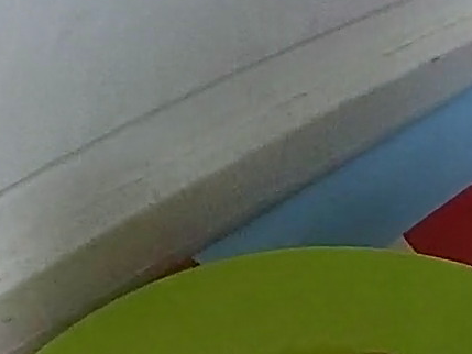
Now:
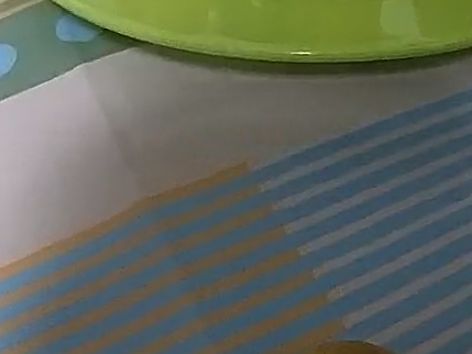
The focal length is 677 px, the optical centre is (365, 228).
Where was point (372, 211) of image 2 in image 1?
out of view
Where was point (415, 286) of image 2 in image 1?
out of view
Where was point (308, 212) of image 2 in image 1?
out of view
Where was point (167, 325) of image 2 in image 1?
out of view
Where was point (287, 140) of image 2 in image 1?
out of view
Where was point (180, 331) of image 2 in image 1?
out of view
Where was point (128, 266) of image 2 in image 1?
out of view
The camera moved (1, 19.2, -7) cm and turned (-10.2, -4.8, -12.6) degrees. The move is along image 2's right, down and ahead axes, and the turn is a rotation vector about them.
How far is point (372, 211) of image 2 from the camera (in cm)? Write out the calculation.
Match in image 1: out of view, so can't triangulate
Depth ≈ 16.1 cm
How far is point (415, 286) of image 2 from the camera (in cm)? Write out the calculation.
Match in image 1: out of view, so can't triangulate
Depth ≈ 15.1 cm
